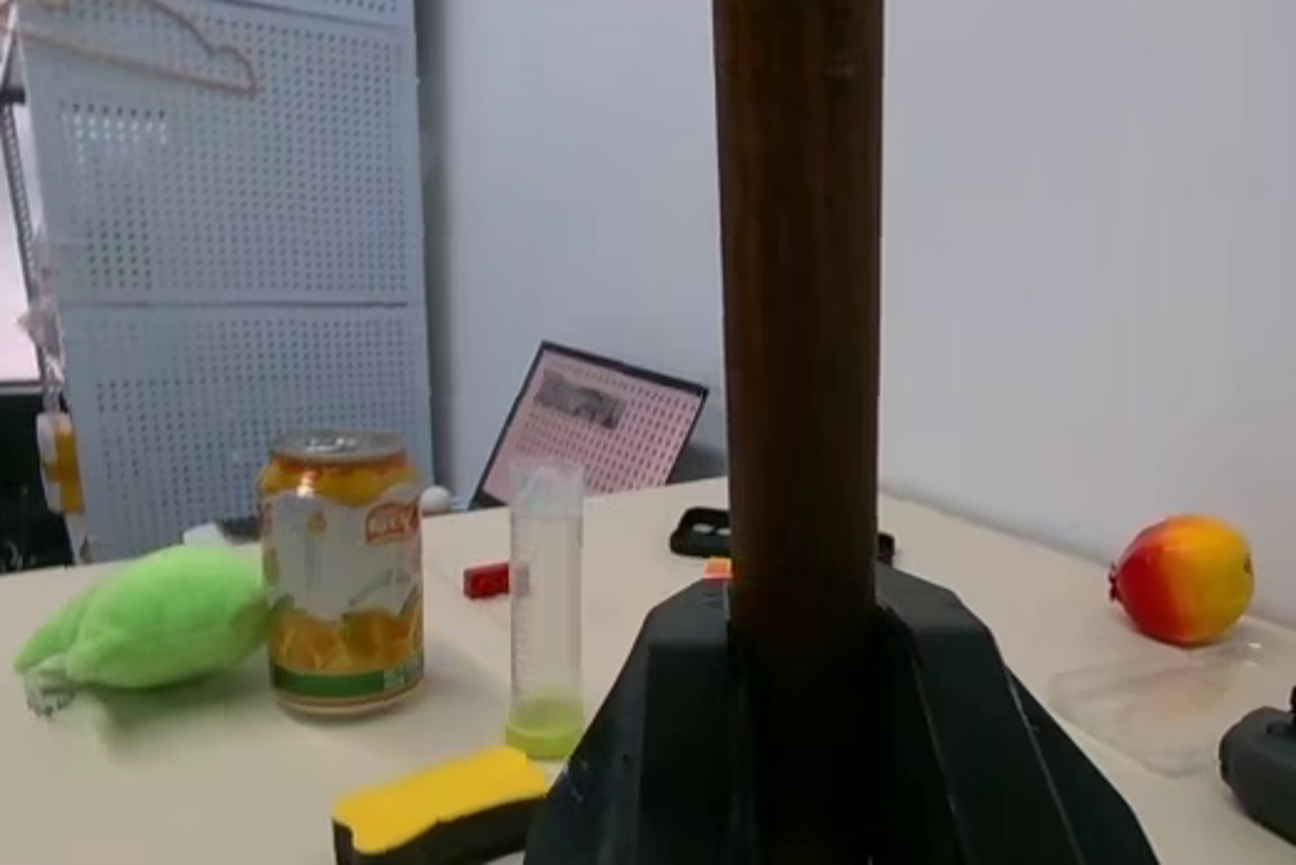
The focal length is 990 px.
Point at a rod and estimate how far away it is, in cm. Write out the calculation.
Location: (796, 290)
Edges: (733, 516), (876, 516)
Span in the image = 876 − 733 = 143 px
True span ≈ 1.1 cm
Depth = focal length × true span / span in the image = 990 × 1.1 / 143 = 7.6 cm
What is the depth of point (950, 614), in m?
0.082
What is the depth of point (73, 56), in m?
1.101
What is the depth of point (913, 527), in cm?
72.0
